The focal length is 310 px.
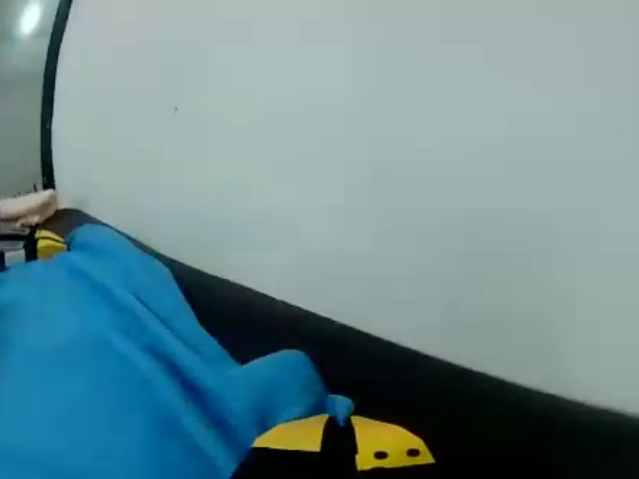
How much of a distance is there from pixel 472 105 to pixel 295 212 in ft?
0.425

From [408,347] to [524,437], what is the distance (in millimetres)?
95

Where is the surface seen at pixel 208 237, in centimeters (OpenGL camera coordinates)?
(-10.3, 0.4, -27.3)

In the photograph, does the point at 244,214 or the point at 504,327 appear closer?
the point at 504,327

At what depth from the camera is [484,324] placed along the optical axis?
0.151 m

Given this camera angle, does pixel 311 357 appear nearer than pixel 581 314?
No

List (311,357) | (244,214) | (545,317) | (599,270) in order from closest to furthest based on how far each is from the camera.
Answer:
(599,270)
(545,317)
(311,357)
(244,214)

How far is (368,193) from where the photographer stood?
0.174 m

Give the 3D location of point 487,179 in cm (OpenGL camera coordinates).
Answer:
(8.1, 3.2, -13.3)

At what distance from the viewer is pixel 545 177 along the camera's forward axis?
11.6cm

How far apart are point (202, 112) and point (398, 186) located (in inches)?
7.11

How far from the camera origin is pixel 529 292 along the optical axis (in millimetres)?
132

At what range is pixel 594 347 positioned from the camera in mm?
112

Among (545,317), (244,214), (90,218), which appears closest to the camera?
(545,317)

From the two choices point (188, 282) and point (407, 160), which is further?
point (188, 282)

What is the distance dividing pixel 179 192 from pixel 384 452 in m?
0.287

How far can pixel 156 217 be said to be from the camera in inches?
12.96

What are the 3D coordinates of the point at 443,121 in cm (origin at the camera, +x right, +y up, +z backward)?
(6.1, 6.1, -13.8)

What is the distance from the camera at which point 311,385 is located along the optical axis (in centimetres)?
14.5

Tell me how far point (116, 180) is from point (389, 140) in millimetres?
410

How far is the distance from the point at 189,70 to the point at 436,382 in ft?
1.031

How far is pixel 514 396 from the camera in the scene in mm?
133

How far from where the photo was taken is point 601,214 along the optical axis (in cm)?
10.1
